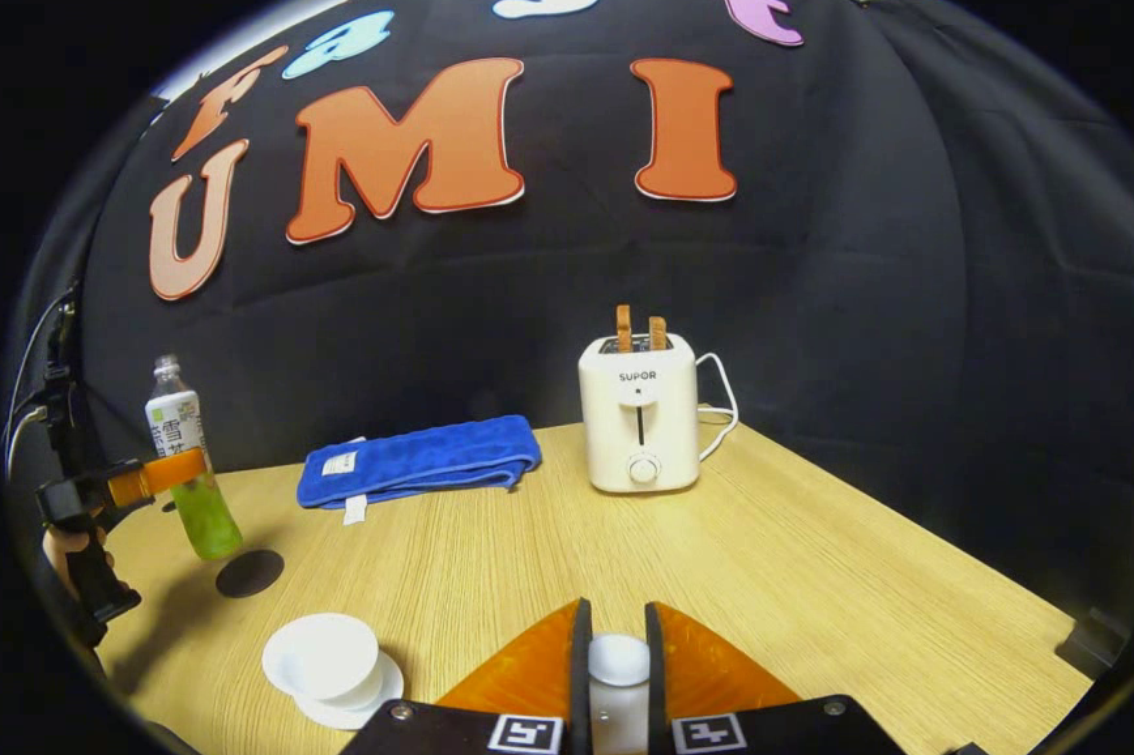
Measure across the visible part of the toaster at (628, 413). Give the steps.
Physical span ≈ 12.1 cm
Edge pixels: (583, 417), (696, 409)
Apparent span = √((696 - 583)² + (417 - 409)²) = 113 px
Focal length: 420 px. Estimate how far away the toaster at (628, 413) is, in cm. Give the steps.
Depth = focal length · physical span / apparent span = 420 · 12.1 / 113 = 45.0 cm
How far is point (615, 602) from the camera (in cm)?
28.7
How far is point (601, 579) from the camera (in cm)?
32.0
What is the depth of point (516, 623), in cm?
27.0
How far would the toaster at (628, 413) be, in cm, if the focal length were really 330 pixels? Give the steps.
Depth = focal length · physical span / apparent span = 330 · 12.1 / 113 = 35.3 cm
